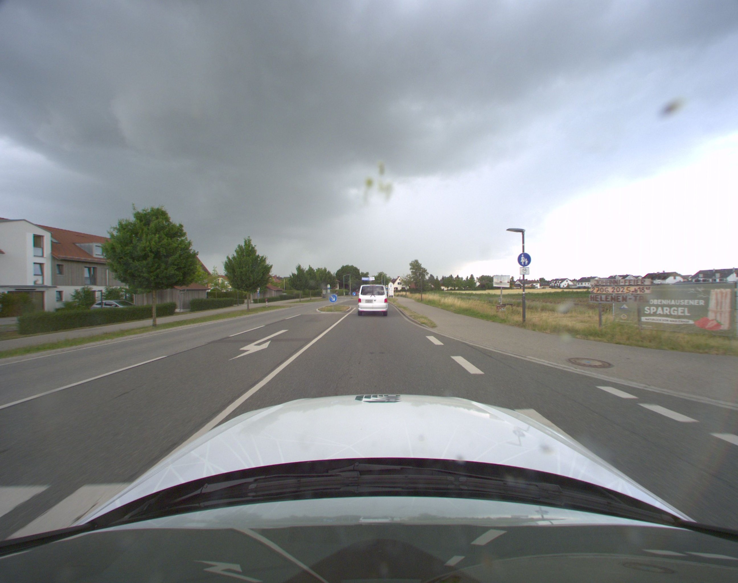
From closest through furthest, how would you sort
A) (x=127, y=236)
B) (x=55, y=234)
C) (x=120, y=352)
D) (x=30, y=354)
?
(x=120, y=352), (x=30, y=354), (x=127, y=236), (x=55, y=234)

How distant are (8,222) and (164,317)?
1950 cm

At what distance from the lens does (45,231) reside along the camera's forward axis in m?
29.2

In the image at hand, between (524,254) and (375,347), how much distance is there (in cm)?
821

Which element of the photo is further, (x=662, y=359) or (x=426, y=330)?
(x=426, y=330)

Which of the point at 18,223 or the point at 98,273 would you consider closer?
the point at 18,223

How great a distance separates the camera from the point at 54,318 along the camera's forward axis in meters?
16.4

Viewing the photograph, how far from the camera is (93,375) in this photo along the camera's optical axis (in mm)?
5414

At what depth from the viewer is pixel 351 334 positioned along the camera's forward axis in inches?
388

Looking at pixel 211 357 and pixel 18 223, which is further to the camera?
pixel 18 223

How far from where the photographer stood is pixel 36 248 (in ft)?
93.5

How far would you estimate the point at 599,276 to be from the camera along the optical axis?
9.01 meters

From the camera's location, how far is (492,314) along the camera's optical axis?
15223 millimetres

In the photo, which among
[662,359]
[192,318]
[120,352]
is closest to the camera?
[662,359]

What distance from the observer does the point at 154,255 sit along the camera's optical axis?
51.6 ft

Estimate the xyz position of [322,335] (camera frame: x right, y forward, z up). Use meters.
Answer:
(-1.78, 9.43, -1.55)

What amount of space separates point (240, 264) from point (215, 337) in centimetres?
1960

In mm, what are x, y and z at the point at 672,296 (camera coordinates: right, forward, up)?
(11326, 10470, -250)

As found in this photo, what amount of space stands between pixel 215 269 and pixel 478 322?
5870 cm

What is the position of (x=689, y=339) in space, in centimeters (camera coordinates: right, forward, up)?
(861, 755, -134)

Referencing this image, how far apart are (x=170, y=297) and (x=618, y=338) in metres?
35.6

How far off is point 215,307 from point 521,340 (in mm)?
33374

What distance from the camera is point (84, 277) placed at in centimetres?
3297
